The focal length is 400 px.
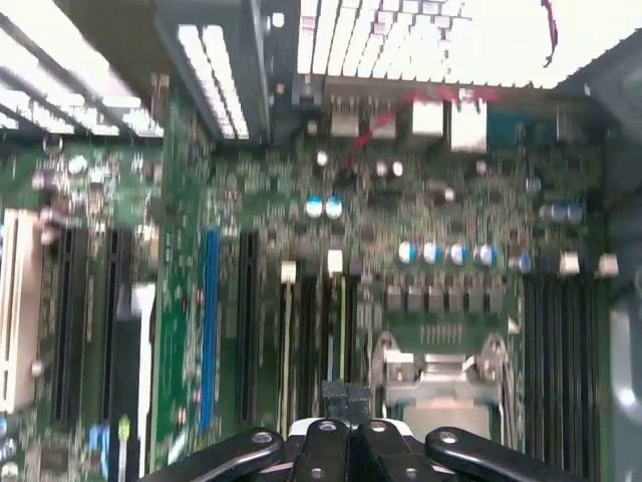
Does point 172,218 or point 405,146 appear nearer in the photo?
point 172,218

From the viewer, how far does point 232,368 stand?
189mm

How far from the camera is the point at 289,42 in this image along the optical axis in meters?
0.139

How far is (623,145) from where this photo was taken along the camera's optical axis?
0.199 m

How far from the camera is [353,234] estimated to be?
0.198 metres

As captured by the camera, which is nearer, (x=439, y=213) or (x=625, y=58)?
(x=625, y=58)

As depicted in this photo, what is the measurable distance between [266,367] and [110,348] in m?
0.073

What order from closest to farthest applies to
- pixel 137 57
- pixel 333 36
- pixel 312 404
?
pixel 137 57 → pixel 333 36 → pixel 312 404

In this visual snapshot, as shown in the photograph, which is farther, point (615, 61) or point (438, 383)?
point (438, 383)

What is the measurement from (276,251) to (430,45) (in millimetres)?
110

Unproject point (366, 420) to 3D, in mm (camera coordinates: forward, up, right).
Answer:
(135, -59, 16)

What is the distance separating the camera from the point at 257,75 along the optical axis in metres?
0.128

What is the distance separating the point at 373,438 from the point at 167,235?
0.281 ft

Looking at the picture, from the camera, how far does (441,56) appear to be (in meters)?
0.148

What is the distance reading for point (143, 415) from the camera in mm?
119

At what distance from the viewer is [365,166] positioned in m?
0.198

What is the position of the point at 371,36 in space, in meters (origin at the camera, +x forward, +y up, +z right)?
(0.136, 0.072, 0.018)

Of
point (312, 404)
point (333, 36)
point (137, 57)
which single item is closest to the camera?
point (137, 57)

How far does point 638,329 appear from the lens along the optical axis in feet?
0.640

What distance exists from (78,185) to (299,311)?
0.122 m

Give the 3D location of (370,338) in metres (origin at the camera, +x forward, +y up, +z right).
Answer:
(0.193, -0.045, 0.025)

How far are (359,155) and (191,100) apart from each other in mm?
86

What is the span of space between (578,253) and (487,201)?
0.183ft
